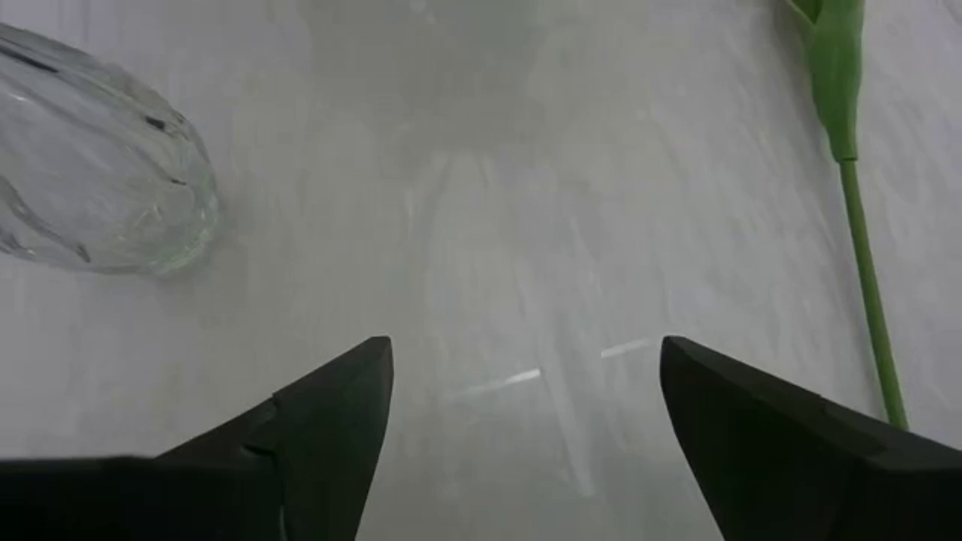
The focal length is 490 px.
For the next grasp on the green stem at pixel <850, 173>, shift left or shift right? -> right
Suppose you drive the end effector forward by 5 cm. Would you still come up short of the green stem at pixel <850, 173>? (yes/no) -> yes
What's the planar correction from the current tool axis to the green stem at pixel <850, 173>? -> 12.2 cm right; 2.8 cm up
